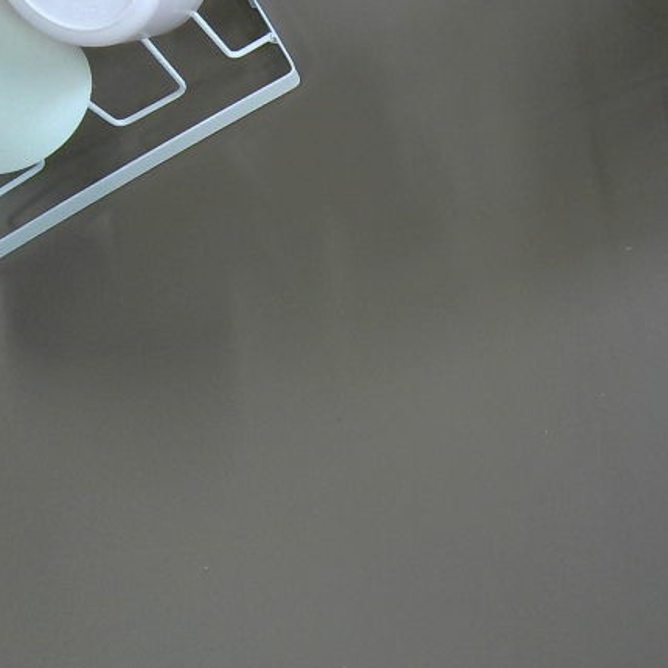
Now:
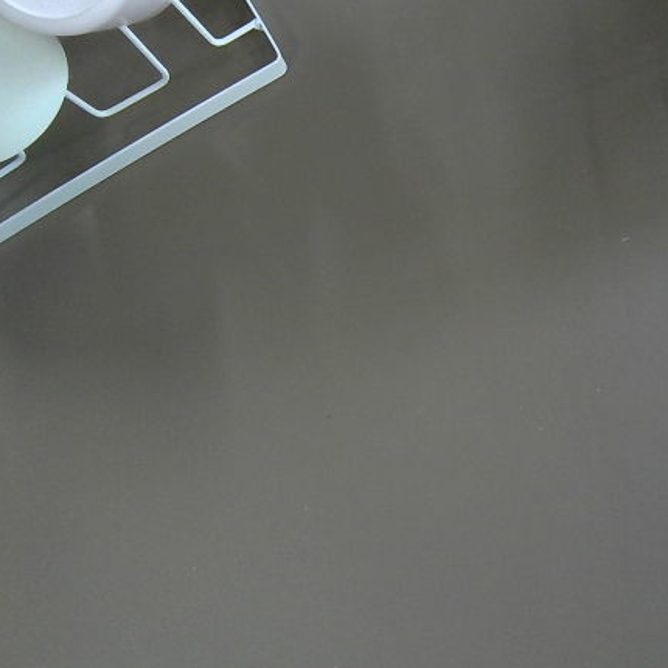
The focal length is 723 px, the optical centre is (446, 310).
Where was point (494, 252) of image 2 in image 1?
[501, 260]
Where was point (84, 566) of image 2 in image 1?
[96, 565]
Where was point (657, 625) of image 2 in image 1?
[659, 626]
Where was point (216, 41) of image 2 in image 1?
[232, 53]
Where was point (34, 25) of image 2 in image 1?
[66, 36]
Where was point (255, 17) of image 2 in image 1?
[270, 31]
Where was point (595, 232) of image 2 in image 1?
[599, 241]
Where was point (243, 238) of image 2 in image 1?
[255, 245]
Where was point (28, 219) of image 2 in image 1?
[46, 225]
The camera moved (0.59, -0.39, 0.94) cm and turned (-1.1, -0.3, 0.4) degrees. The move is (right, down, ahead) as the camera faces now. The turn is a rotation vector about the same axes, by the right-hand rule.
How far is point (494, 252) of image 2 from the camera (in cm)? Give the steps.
In image 1: (501, 260)
Lens distortion: small
Without the rotation = (501, 260) rotated by (1.1, 0.3, -0.4) degrees = (504, 246)
Parallax in x = 504 - 494 = 10 px
Pixels from centre = 504 - 446 = 58 px
Depth = (focal length * move right - pixels from centre * move ahead) / parallax = (723 * 0.59 - 58 * 0.94) / 10 = (426.57 - 54.52) / 10 = 372.05 / 10 = 37.2 cm
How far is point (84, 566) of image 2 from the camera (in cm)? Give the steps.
In image 1: (96, 565)
Lens distortion: small
Without the rotation = (96, 565) rotated by (1.1, 0.3, -0.4) degrees = (105, 551)
Parallax in x = 105 - 84 = 21 px
Pixels from centre = 105 - 446 = -341 px
Depth = (focal length * move right - pixels from centre * move ahead) / parallax = (723 * 0.59 - (-341) * 0.94) / 21 = (426.57 - (-320.54)) / 21 = 747.11 / 21 = 35.6 cm
